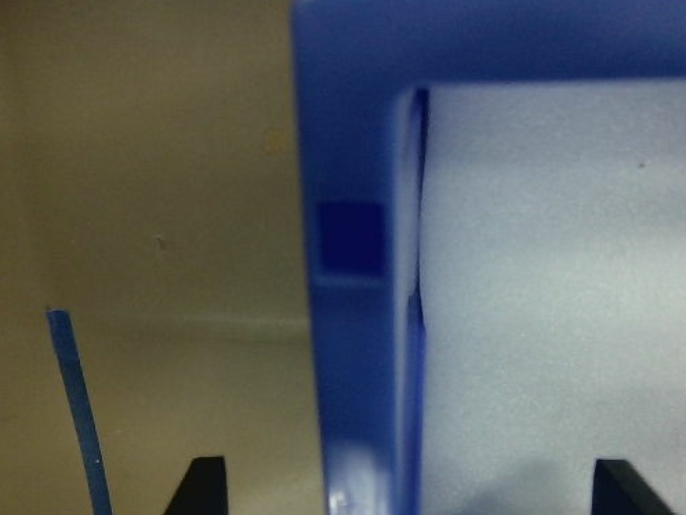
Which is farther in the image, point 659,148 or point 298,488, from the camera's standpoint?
point 298,488

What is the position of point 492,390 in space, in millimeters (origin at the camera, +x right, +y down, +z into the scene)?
(50, 45, 215)

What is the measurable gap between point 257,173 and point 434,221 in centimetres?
6.5

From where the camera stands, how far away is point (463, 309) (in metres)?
0.20

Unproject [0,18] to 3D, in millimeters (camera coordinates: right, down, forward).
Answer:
(-111, -77, 209)

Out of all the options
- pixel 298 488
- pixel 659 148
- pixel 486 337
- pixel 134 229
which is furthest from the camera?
pixel 298 488

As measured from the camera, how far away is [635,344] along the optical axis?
0.662ft

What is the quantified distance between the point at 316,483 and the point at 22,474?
13.9 centimetres

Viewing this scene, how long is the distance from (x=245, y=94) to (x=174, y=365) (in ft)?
0.37

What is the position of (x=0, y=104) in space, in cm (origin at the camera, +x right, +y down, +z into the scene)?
(-11.7, -5.3, 22.1)

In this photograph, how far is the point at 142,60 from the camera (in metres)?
0.21

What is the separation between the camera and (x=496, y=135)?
0.18m

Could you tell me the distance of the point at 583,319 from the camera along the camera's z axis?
201 millimetres

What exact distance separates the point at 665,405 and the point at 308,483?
145 mm

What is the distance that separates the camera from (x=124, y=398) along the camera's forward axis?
266mm

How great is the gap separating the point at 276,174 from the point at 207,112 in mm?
30

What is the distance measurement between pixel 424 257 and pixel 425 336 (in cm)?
2.8

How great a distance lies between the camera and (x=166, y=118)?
0.21m

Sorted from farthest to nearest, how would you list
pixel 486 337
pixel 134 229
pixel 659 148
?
pixel 134 229 > pixel 486 337 > pixel 659 148

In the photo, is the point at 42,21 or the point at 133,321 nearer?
the point at 42,21

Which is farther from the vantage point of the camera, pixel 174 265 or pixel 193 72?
pixel 174 265

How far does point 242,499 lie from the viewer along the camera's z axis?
28.1 centimetres

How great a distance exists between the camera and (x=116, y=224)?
234mm
